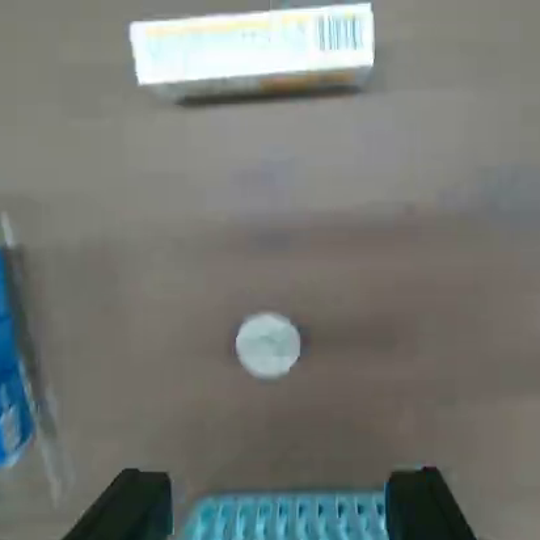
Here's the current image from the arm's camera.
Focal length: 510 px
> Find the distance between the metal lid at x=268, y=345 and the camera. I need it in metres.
0.475 m
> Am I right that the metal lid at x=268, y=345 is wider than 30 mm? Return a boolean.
true
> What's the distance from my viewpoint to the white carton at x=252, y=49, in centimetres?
32.7 cm
